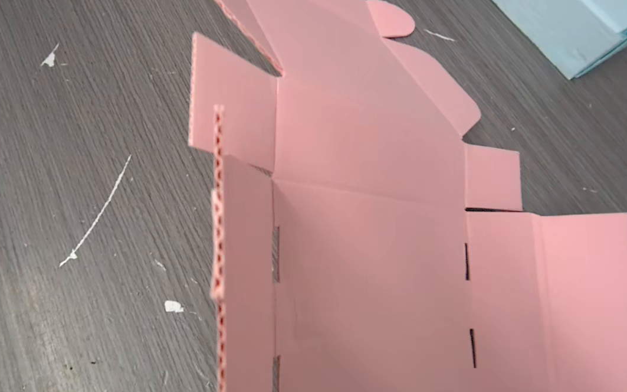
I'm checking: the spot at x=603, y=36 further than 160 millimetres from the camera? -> yes
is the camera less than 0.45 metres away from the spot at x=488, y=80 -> yes
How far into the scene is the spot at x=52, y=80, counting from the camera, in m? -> 0.249
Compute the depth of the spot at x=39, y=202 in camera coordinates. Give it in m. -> 0.221
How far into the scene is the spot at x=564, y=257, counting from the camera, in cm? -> 27.0
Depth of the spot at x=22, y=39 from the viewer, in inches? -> 10.0
